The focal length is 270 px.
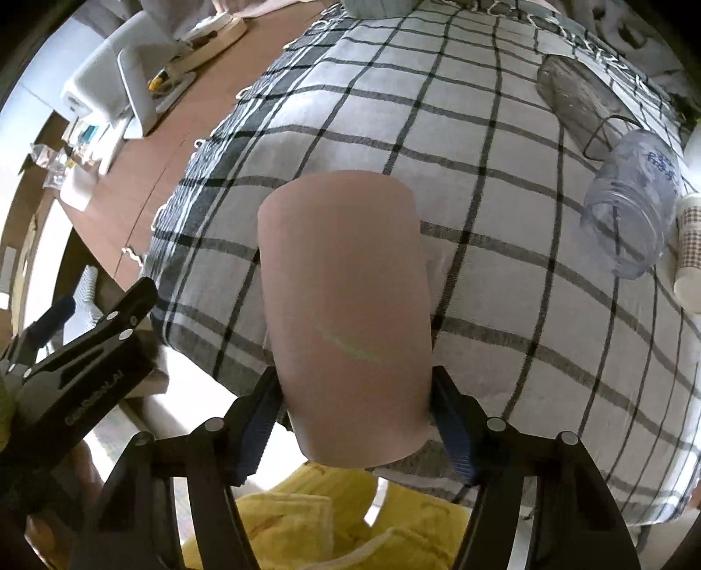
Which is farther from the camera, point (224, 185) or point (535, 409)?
point (224, 185)

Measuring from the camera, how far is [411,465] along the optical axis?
13.2 centimetres

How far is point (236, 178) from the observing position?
186mm

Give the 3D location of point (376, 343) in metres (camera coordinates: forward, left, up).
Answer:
(0.089, -0.008, -0.014)

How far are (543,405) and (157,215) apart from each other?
35.0 centimetres

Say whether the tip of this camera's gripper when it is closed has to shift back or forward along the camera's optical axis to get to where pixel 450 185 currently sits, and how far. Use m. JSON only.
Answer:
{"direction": "forward", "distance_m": 0.024}

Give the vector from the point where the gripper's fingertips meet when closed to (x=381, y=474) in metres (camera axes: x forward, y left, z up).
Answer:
(0.005, -0.015, -0.064)

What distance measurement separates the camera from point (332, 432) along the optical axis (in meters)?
0.091

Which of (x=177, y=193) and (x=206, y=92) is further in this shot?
(x=206, y=92)

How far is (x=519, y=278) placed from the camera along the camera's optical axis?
0.137 metres

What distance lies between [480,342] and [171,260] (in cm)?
23.4

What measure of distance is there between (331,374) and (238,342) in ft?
0.324

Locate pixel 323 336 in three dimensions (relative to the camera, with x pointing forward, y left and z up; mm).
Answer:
(89, 10, -12)

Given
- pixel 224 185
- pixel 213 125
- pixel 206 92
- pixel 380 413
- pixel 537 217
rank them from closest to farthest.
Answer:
pixel 380 413
pixel 537 217
pixel 224 185
pixel 213 125
pixel 206 92

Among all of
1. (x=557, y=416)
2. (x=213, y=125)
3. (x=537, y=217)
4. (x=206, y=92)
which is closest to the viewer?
(x=557, y=416)

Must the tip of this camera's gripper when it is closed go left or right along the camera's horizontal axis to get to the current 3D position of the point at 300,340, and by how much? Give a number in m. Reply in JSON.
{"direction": "left", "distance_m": 0.019}

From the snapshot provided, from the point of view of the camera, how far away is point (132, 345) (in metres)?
0.079

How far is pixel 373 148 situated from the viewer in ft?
0.547

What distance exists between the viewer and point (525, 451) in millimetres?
61

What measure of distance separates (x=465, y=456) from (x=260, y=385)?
77 mm

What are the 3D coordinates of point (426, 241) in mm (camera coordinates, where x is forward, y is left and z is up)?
(150, -42, 35)

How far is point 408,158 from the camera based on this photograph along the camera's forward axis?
0.528ft

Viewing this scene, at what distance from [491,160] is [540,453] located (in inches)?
6.88

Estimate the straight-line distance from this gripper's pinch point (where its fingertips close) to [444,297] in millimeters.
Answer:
64

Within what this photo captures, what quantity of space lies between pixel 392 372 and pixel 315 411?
1.23 inches

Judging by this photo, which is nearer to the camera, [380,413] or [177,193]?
[380,413]

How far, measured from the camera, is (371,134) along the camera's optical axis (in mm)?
169
